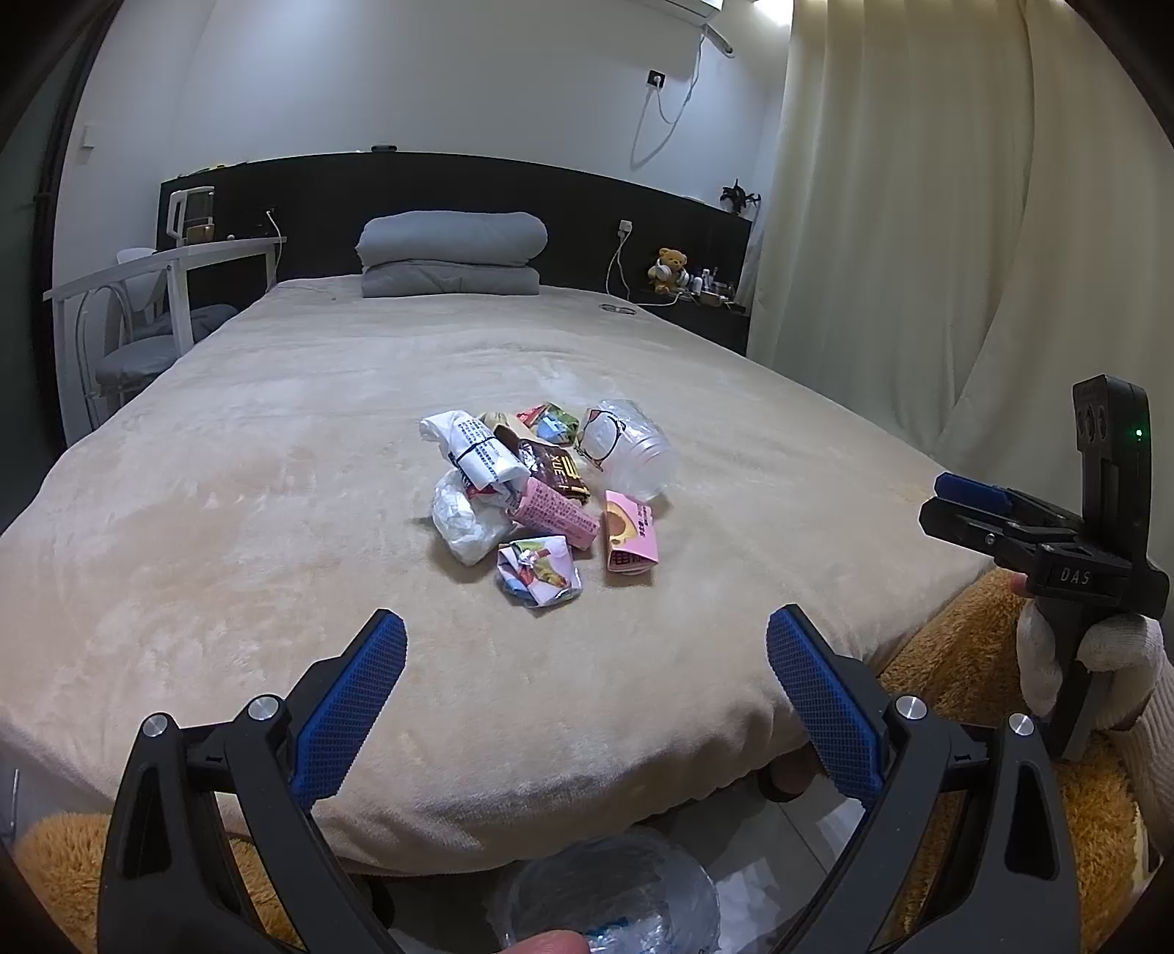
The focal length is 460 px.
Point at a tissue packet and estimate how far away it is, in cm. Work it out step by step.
Position in the image: (536, 571)
Edges: (501, 580), (574, 563)
Size in pixels = √((574 - 501)² + (580 - 563)²) = 75 px
True size ≈ 5.1 cm
Distance from the camera = focal length · true size / size in pixels = 460 · 5.1 / 75 = 31.3 cm
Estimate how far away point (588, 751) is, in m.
0.221
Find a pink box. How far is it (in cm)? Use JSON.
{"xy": [629, 531], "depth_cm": 33.4}
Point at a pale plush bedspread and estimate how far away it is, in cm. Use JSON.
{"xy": [213, 541], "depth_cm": 25.6}
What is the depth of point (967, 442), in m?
1.014
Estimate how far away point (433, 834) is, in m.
0.179
